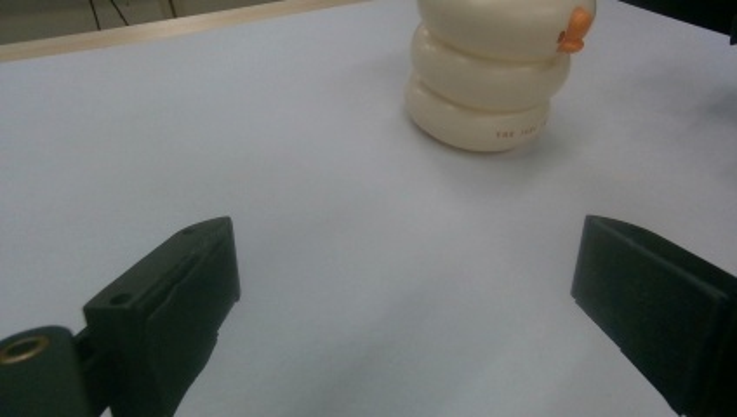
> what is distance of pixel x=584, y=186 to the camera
about 24.1 centimeters
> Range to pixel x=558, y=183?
about 24.2 centimeters
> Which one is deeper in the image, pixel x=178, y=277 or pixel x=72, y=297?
pixel x=72, y=297
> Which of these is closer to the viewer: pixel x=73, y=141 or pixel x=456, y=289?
pixel x=456, y=289
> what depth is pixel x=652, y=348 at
about 7.2 centimeters
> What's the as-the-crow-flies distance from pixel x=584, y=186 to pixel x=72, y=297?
about 28.7 centimeters
